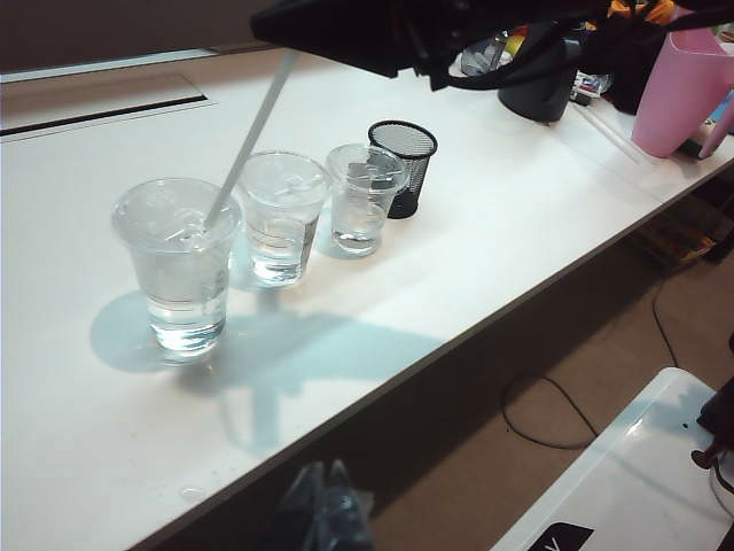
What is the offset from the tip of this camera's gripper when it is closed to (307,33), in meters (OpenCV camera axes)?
(-0.031, -0.178, 0.207)

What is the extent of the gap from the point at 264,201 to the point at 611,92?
3.214 ft

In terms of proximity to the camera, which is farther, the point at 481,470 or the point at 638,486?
the point at 481,470

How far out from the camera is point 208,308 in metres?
0.454

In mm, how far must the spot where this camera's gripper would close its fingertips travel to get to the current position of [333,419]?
399

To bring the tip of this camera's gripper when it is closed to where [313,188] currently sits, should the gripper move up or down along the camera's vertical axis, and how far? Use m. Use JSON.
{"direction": "up", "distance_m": 0.125}

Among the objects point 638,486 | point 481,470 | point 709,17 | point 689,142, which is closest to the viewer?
point 709,17

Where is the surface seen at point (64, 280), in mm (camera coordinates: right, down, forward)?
(-315, 4, 529)

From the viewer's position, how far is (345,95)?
942mm

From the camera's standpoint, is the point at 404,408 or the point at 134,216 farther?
the point at 404,408

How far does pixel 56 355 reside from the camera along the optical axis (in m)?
0.468

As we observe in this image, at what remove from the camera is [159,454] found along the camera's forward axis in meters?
0.423

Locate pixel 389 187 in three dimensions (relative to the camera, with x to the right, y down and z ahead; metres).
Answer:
(0.014, -0.098, 0.571)

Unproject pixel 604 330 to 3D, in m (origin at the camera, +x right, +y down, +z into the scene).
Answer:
(0.770, 0.179, 1.766)

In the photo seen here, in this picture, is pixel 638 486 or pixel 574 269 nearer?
pixel 638 486

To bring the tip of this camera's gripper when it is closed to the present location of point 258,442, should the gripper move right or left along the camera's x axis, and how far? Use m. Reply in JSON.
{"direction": "left", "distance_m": 0.092}

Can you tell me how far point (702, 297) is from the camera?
2.006 metres

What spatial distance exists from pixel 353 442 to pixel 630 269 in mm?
1368

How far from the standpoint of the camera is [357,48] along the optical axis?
1.001 feet

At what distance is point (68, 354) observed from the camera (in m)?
0.471

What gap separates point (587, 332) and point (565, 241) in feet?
3.623

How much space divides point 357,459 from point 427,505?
7.58 inches

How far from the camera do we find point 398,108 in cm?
95.0

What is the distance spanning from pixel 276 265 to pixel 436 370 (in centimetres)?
102.2

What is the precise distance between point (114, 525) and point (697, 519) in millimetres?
508

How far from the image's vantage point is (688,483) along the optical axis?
0.518 meters

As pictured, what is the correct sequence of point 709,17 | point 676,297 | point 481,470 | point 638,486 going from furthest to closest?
point 676,297 → point 481,470 → point 638,486 → point 709,17
